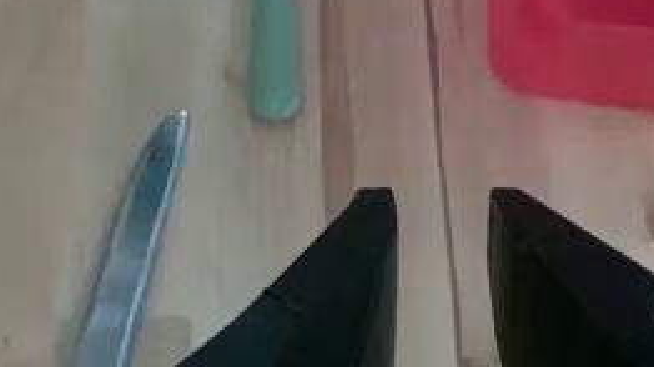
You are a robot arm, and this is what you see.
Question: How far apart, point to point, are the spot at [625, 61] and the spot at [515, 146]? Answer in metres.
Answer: approx. 0.052 metres

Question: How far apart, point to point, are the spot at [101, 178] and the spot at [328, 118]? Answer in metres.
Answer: approx. 0.082 metres

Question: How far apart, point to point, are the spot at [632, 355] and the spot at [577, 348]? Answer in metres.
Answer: approx. 0.011 metres

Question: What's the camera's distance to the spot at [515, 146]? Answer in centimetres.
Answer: approx. 30.8 centimetres

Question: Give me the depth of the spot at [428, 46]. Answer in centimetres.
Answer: approx. 31.8 centimetres

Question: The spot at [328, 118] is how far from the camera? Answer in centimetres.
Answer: approx. 30.2 centimetres

